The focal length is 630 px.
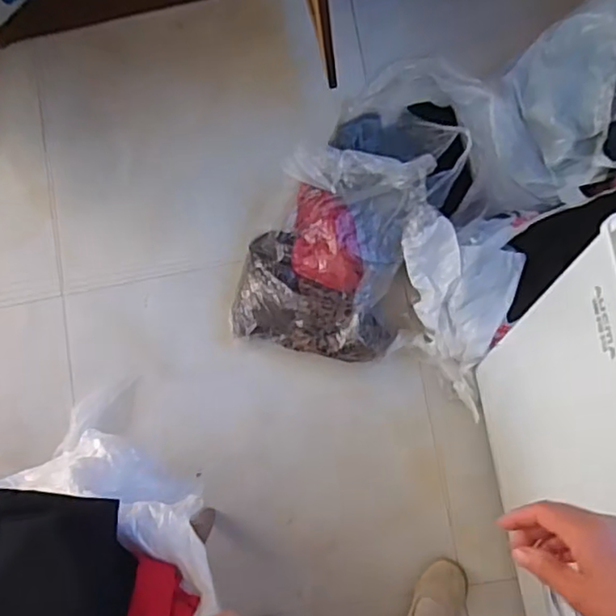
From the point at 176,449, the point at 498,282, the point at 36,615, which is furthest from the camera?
the point at 176,449

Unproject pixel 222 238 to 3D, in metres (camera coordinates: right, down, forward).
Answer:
(-0.188, -0.141, 1.431)

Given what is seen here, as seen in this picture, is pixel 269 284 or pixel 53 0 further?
pixel 53 0

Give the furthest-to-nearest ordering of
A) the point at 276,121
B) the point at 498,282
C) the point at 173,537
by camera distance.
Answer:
1. the point at 276,121
2. the point at 498,282
3. the point at 173,537

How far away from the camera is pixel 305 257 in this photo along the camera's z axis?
130.3 centimetres

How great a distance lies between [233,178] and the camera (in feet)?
4.942

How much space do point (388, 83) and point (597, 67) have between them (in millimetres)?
376

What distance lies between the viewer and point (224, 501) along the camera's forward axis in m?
1.309

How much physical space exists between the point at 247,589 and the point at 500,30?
1448 millimetres

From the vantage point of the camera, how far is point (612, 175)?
4.035 ft

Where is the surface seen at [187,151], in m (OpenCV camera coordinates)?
(-0.292, -0.361, 1.601)

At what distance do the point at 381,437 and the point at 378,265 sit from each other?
401 mm

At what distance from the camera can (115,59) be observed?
1630 mm

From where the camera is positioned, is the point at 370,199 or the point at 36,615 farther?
the point at 370,199

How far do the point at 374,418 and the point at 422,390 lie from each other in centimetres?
12.3

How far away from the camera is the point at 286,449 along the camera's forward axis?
1.371 metres

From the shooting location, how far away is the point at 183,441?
1363 mm

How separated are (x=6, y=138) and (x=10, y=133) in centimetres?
1.7

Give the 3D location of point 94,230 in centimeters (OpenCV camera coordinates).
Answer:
(-49.8, -16.6, 152.1)

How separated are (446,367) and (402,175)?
1.265 feet

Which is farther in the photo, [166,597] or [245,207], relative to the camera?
[245,207]

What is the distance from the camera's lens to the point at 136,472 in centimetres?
105.9

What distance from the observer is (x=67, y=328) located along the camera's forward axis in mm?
1410
